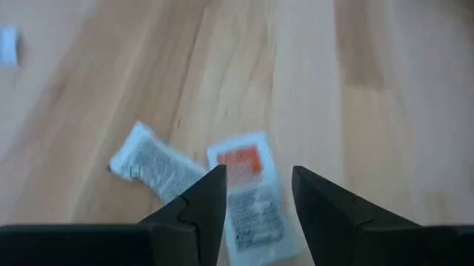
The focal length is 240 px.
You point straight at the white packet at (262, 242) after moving 0.1 centimetres to the right and 3.2 centimetres down.
